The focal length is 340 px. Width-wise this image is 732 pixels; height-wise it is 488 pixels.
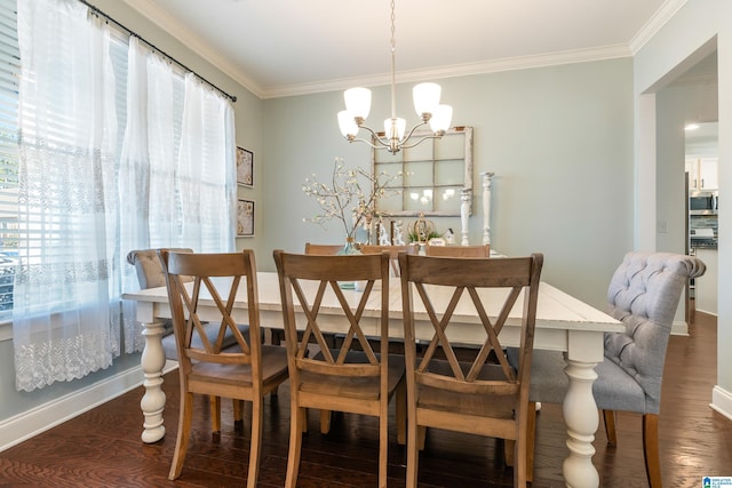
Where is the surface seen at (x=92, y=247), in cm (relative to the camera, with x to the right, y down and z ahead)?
(-167, 2, 209)

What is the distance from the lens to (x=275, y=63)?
11.5ft

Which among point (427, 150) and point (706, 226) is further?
point (706, 226)

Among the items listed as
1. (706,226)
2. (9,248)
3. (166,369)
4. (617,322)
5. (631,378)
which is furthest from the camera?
(706,226)

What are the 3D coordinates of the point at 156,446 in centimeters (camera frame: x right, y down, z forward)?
(-104, 101, 171)

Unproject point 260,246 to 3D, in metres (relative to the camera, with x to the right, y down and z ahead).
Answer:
(-1.28, 0.03, 4.18)

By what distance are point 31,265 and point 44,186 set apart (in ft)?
1.40

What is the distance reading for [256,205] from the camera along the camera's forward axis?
4.10 metres

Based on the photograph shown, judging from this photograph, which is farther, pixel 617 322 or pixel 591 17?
pixel 591 17

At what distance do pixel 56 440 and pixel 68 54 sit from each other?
83.9 inches

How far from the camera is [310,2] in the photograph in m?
2.58

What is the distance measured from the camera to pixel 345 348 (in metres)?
1.29

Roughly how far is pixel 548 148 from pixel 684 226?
181 centimetres

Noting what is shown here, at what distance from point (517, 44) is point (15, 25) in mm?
3581

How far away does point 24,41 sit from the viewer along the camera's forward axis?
180 centimetres

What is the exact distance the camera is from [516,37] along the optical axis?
3.06 meters

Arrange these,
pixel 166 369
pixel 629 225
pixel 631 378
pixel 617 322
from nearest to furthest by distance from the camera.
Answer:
1. pixel 617 322
2. pixel 631 378
3. pixel 166 369
4. pixel 629 225

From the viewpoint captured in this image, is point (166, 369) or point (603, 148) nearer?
point (166, 369)

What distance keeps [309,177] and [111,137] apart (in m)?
2.08

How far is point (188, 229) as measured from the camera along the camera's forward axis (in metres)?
2.92

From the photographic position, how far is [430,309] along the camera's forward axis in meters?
1.10

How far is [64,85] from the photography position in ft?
6.42

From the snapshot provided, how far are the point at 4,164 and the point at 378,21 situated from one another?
103 inches
